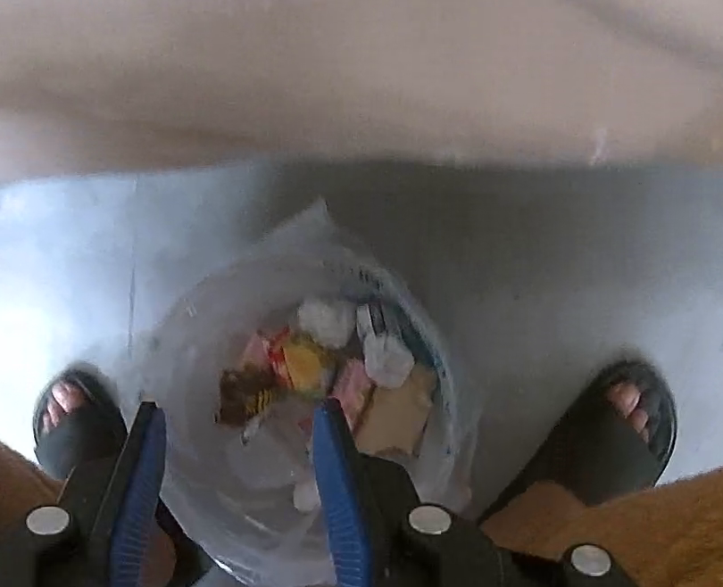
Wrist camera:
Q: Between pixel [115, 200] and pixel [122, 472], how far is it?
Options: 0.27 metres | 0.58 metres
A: 0.58 metres
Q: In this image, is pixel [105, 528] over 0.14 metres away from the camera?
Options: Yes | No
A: No
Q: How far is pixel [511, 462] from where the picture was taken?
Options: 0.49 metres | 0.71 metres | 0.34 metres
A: 0.49 metres
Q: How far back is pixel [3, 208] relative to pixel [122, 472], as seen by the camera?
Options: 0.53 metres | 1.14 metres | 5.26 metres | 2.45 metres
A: 0.53 metres
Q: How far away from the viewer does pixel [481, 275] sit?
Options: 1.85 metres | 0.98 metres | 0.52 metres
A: 0.52 metres
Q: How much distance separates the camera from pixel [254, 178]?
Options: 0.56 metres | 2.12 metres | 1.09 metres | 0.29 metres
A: 0.56 metres
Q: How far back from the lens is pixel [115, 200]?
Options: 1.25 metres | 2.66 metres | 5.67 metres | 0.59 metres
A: 0.59 metres
